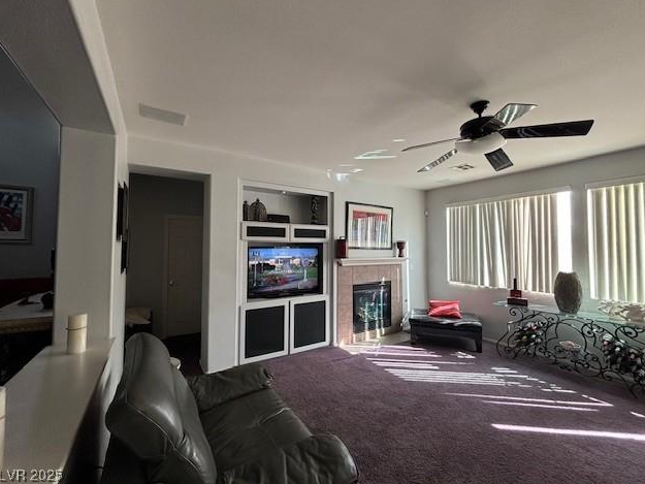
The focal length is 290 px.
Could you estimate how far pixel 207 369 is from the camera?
10.9 ft

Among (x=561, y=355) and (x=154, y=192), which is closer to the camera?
(x=561, y=355)

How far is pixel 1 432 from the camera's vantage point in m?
0.75

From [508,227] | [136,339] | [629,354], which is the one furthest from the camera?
[508,227]

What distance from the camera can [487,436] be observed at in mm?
2232

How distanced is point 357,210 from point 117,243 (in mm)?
3308

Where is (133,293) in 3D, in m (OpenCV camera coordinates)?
(-2.79, 0.76, 4.36)

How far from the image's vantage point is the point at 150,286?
4.47 metres

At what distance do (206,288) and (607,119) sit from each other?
418 centimetres

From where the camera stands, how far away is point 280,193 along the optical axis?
4.19 m

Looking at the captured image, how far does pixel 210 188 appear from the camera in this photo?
3372 millimetres

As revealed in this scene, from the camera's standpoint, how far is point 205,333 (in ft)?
11.1

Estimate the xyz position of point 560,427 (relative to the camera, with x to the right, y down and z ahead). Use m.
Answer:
(1.91, 1.49, 2.33)

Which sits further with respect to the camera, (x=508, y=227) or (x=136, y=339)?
(x=508, y=227)

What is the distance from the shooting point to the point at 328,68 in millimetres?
1813

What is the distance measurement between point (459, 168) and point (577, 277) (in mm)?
1897

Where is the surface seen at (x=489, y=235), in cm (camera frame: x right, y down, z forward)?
(265, -10, 462)

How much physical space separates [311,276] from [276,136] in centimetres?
205

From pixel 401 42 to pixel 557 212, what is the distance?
3.57 metres

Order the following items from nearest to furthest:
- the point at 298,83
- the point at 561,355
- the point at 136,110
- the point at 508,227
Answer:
the point at 298,83 < the point at 136,110 < the point at 561,355 < the point at 508,227

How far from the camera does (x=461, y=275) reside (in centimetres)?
502

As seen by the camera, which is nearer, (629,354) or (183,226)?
(629,354)

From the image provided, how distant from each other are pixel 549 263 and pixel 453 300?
1.58 meters
